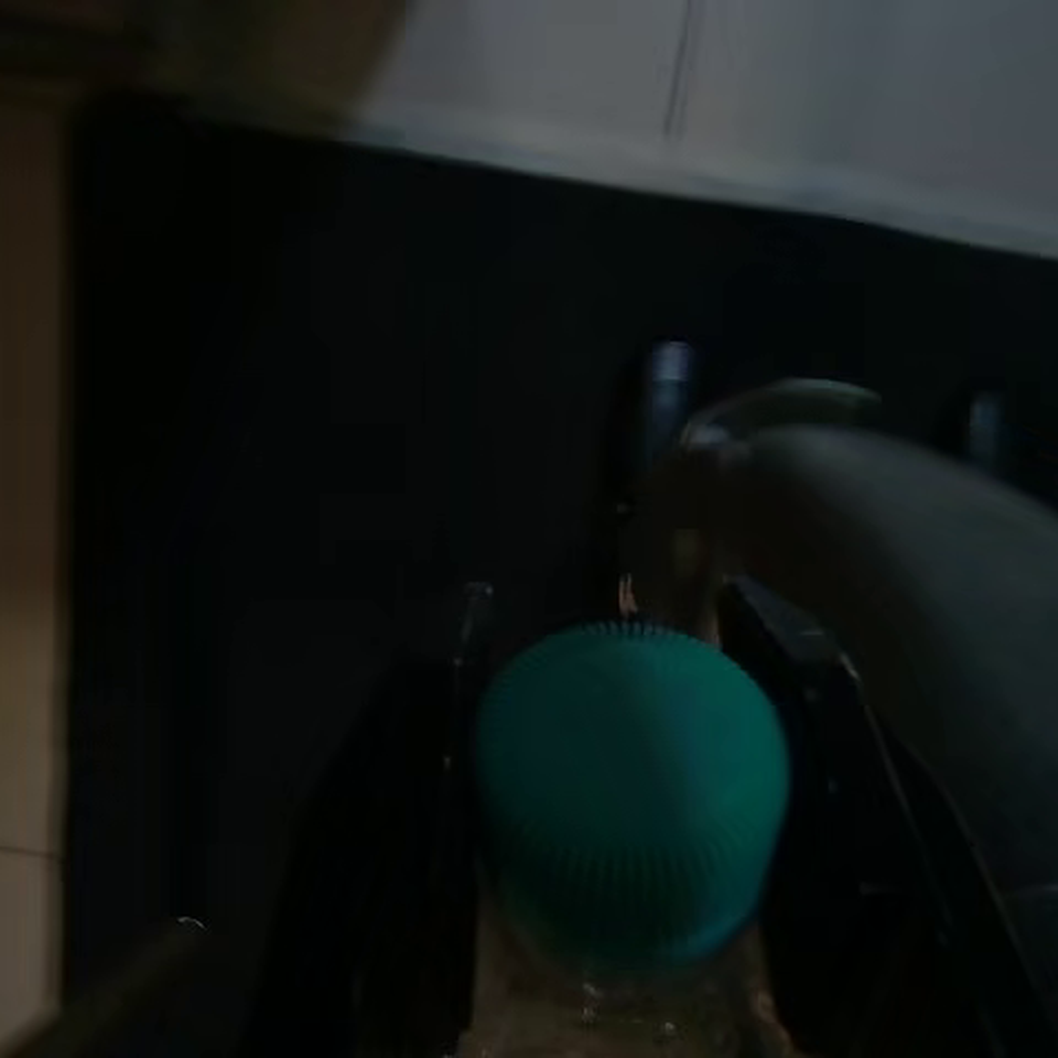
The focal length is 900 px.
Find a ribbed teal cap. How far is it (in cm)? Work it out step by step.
Pixel: (631, 750)
Endpoints: (632, 624), (632, 968)
Apparent size = 968 - 624 = 344 px
Physical size ≈ 2.9 cm
Depth = focal length × physical size / apparent size = 900 × 2.9 / 344 = 7.6 cm
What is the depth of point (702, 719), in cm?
7.3
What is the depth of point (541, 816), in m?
0.070
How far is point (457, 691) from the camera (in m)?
0.082
